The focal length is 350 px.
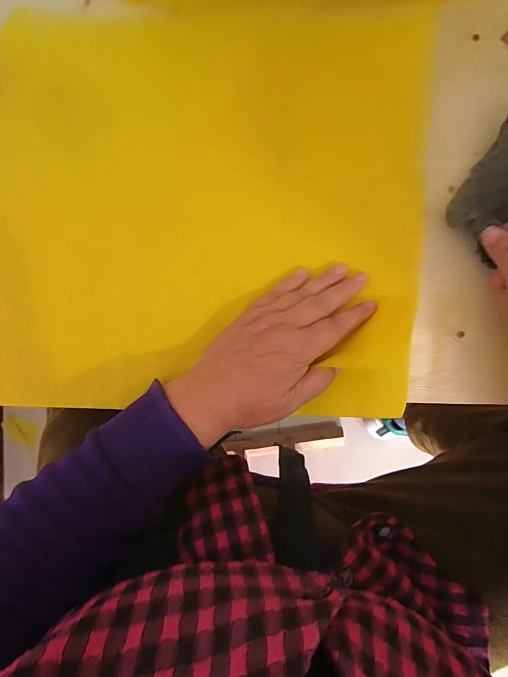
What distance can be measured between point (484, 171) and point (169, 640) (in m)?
0.372

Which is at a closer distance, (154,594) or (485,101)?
(154,594)

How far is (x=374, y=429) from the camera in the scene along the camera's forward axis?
2.138ft

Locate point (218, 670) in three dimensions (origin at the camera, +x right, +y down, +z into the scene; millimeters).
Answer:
(-14, 139, 142)

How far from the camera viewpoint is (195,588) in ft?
0.599

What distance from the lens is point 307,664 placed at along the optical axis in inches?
5.37

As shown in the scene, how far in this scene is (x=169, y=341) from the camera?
30.2 cm

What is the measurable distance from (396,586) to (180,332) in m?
0.262

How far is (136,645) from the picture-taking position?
15.6 centimetres

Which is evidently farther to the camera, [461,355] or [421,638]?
[461,355]

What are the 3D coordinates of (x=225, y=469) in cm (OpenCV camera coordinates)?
(-2.3, 11.3, 29.8)

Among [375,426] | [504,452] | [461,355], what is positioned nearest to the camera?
[461,355]

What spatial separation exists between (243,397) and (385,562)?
0.171 meters

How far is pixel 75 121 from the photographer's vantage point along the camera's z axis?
1.032 ft

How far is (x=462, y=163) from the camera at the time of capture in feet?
0.973

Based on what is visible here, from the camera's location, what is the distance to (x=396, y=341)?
0.274 m

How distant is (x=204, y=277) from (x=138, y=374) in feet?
0.322

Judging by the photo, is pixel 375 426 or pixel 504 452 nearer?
pixel 504 452

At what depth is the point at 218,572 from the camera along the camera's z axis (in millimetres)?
197

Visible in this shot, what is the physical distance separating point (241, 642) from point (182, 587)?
0.048 meters

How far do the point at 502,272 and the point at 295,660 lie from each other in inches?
10.85

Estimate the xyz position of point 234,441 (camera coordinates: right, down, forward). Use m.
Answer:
(-0.035, 0.212, 0.711)

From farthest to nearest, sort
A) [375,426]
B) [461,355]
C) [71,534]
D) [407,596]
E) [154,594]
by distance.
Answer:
1. [375,426]
2. [461,355]
3. [407,596]
4. [71,534]
5. [154,594]
